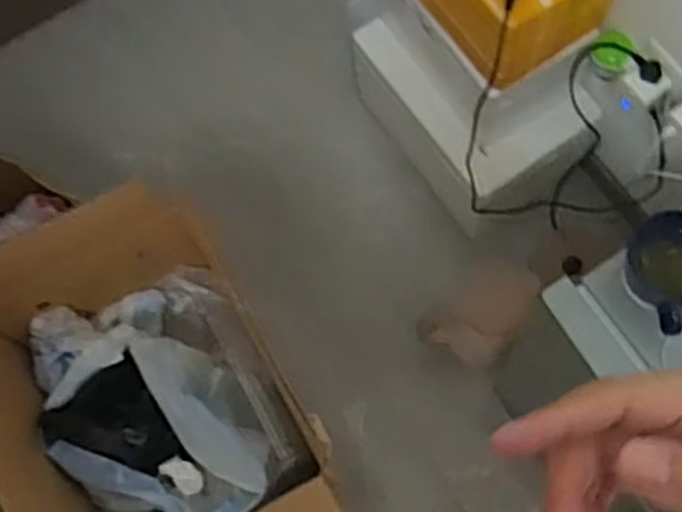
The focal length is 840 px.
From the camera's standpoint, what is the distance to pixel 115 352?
104.3 centimetres

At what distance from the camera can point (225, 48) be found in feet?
6.50

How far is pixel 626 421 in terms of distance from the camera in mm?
305

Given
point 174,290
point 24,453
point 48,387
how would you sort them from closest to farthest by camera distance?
point 24,453 → point 48,387 → point 174,290

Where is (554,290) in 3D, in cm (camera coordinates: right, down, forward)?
(24.9, 4.0, 95.9)

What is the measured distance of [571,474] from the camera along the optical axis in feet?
1.03

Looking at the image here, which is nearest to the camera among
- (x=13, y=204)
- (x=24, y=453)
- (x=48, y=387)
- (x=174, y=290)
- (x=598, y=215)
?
(x=24, y=453)

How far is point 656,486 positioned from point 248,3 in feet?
6.02

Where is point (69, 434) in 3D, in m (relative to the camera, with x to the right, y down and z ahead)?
(-0.290, 0.193, 0.960)

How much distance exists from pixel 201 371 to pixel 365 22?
83.7 centimetres

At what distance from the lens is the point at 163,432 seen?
954 mm

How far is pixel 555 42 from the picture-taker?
125.1cm

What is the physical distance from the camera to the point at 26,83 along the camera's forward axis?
77.53 inches

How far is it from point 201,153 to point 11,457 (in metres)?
1.26

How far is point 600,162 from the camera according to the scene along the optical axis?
1593 millimetres

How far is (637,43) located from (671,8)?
0.07 metres

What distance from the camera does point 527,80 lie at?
1.29 meters

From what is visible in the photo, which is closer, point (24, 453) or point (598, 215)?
point (24, 453)

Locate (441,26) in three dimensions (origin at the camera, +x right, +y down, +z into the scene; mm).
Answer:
(157, -355, 1299)

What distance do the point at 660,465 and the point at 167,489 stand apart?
0.76 meters

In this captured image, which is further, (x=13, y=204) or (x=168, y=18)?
(x=168, y=18)

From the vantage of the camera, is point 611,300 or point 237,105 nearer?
point 611,300

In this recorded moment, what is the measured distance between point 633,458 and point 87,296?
899 mm
